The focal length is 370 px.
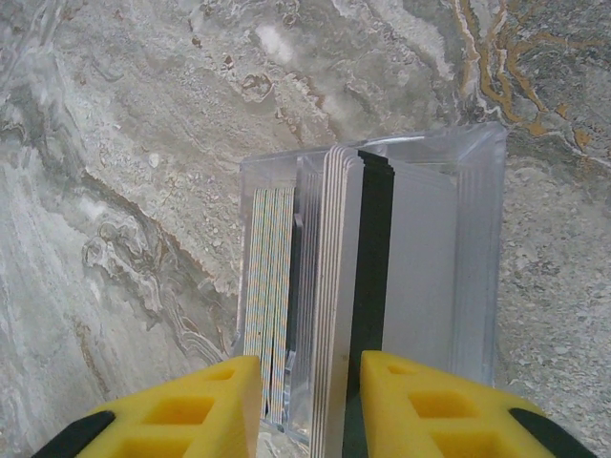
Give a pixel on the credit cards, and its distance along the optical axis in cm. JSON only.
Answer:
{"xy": [339, 247], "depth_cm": 8.8}

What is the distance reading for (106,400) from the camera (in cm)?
27.5

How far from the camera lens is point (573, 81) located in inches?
5.35

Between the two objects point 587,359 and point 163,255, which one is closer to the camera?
point 587,359

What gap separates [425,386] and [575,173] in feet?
0.361

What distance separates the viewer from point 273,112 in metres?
0.205

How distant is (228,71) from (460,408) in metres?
0.215

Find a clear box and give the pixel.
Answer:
(477, 239)

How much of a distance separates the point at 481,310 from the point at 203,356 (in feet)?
0.526

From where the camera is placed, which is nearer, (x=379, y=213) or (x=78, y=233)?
(x=379, y=213)

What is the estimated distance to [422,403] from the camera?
7.2cm

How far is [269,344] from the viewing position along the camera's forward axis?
0.430 feet

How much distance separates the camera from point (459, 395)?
0.070 metres

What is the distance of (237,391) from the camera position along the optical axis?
7.1 cm

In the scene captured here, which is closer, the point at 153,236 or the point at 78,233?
the point at 153,236

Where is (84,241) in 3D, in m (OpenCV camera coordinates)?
(-0.178, 0.010, 0.297)

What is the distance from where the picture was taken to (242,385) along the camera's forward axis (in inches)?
2.93

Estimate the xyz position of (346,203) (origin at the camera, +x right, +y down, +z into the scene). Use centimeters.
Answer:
(0.9, -0.6, 8.6)

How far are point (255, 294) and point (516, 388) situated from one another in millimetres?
106
